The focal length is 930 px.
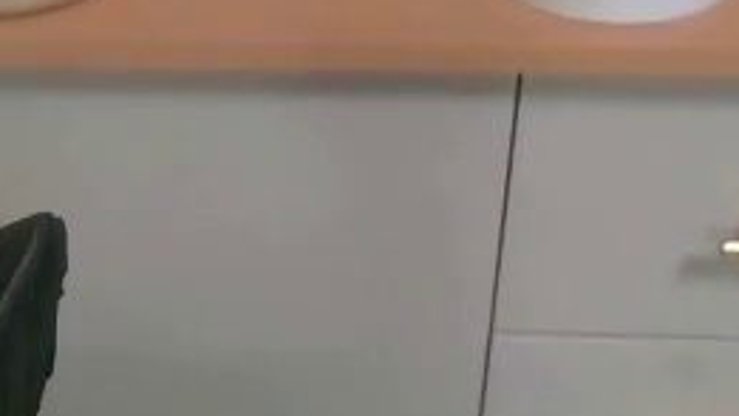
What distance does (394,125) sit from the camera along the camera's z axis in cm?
49.1

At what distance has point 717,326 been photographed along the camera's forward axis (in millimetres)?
585

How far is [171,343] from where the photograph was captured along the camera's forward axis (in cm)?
61.9

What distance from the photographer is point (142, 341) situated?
2.026 ft

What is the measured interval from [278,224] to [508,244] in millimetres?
135

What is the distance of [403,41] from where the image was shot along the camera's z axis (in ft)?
1.485

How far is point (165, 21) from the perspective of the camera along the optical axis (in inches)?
18.33

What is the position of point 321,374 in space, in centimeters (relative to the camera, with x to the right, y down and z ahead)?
(-3.3, 11.6, 63.3)

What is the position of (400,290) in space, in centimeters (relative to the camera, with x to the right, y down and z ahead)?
(1.9, 5.2, 57.3)

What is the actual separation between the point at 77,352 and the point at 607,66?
0.401 meters

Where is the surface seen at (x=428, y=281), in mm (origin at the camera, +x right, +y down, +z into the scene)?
(36, 46, 566)

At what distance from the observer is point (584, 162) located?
19.81 inches

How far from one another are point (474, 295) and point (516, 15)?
7.10 inches

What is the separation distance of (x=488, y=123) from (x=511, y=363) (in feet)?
0.648

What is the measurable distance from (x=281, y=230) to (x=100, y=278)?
5.00 inches

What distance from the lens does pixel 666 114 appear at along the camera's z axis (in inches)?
18.94

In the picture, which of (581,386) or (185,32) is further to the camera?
(581,386)

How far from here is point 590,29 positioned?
0.460 m

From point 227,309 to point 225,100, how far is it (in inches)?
6.44
